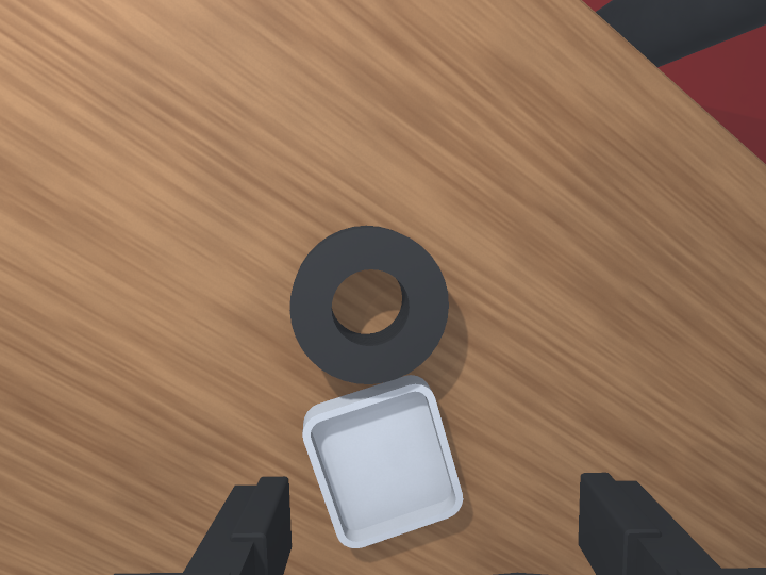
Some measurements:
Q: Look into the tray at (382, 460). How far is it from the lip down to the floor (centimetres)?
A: 0.8
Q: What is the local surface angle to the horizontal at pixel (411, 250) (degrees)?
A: 0
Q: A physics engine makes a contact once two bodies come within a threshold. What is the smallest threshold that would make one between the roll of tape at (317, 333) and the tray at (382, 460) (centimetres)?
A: 0.7
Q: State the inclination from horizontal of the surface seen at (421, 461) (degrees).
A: 0
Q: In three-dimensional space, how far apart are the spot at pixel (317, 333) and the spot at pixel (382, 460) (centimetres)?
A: 7.4
